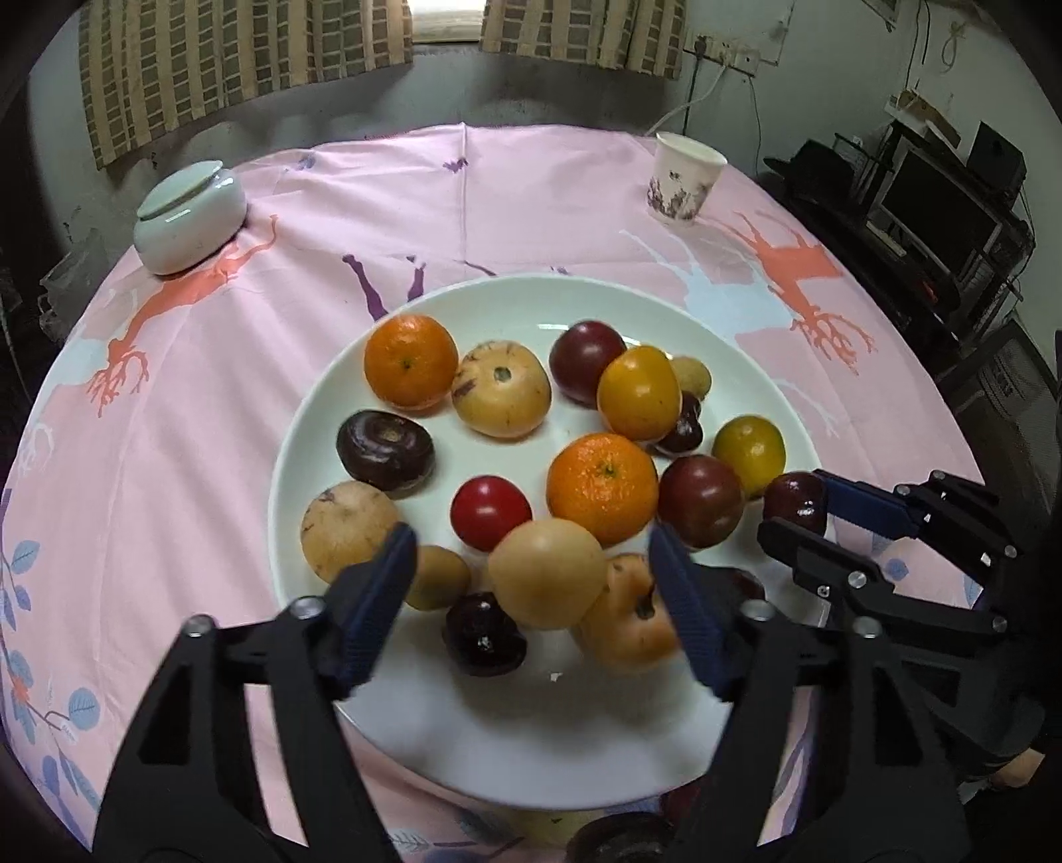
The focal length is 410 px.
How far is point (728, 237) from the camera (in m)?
0.35
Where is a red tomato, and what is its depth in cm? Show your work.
Position in the image: (488, 508)
Edges: (456, 533), (516, 486)
Apparent size = √((516 - 456)² + (533 - 486)²) = 76 px
Physical size ≈ 3.0 cm
Distance from the camera = focal length · physical size / apparent size = 410 · 3.0 / 76 = 16.2 cm
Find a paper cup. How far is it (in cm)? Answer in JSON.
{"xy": [687, 166], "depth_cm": 29.7}
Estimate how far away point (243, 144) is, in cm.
66.2
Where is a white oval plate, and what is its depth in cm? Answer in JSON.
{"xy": [558, 732], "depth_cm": 12.3}
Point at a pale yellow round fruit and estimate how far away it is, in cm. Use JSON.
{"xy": [547, 570], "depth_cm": 12.4}
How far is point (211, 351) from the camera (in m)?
0.22
